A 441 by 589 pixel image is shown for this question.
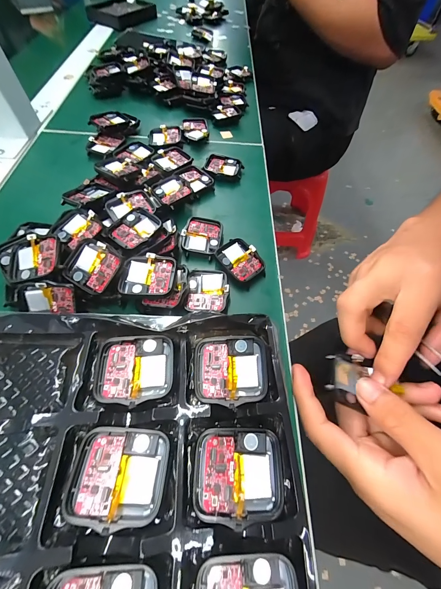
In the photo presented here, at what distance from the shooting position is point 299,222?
1.235m

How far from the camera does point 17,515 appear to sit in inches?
5.11

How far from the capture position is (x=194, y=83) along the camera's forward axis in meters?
0.376

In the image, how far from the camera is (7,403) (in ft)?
0.501

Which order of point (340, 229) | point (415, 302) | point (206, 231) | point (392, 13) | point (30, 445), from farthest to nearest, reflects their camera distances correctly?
1. point (340, 229)
2. point (392, 13)
3. point (206, 231)
4. point (415, 302)
5. point (30, 445)

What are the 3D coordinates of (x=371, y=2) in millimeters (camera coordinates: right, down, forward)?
(264, -509, 409)

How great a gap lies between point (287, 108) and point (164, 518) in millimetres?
773

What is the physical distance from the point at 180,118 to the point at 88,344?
1.263 feet

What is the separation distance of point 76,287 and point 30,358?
2.64 inches

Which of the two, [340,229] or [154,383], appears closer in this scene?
[154,383]

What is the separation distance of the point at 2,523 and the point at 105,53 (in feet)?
2.095

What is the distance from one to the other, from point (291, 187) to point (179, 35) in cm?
52.7

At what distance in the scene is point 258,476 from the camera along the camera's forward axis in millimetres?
138

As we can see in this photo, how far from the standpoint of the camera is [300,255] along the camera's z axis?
116.3cm

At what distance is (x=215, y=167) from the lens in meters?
0.315

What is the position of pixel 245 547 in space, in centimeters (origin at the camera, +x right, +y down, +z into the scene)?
(1.2, 10.9, 12.4)

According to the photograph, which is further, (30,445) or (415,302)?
(415,302)

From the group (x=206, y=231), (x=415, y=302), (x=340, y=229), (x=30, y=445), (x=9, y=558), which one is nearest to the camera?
(x=9, y=558)

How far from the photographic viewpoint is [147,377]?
0.531ft

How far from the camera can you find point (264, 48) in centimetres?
58.7

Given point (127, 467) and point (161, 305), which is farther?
point (161, 305)

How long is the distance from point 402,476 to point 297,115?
73.3 centimetres

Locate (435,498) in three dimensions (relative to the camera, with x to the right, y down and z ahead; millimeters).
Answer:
(113, 105, 140)
